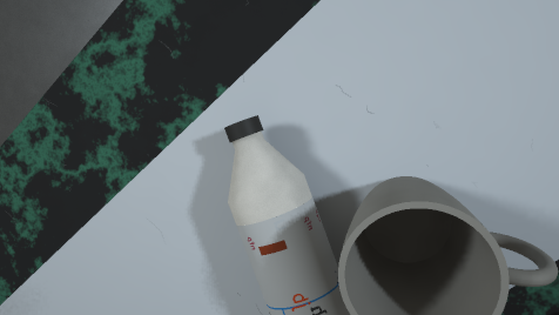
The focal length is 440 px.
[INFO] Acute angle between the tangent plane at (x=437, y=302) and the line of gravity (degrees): 3°
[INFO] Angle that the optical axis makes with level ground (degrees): 75°
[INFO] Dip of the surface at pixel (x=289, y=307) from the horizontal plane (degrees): 10°
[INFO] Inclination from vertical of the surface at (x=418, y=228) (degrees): 90°
